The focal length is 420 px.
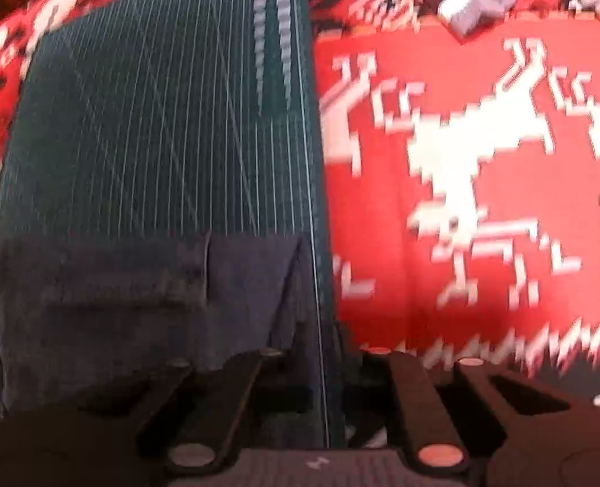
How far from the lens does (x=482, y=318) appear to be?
0.197 m

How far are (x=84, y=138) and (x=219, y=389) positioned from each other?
0.960ft

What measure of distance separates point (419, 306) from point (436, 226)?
0.043 metres

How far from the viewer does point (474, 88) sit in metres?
0.225

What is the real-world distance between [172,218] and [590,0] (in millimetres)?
322

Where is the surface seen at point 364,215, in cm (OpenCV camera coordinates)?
(3.4, -1.5, 22.6)

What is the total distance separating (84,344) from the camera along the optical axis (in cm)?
22.0

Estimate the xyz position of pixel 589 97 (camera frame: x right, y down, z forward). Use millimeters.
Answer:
(176, -88, 203)

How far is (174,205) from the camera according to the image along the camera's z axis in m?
0.258

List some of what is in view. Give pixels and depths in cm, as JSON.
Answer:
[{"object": "dark navy garment", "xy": [115, 305], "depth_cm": 21.8}]

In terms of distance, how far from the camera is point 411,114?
232 mm

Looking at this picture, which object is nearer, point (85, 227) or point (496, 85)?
point (496, 85)

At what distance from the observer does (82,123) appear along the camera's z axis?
0.302 metres

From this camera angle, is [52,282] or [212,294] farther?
[52,282]

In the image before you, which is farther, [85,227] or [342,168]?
[85,227]

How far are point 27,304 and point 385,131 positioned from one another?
25.4cm

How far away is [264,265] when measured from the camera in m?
0.205

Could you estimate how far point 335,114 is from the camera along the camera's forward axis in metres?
0.245
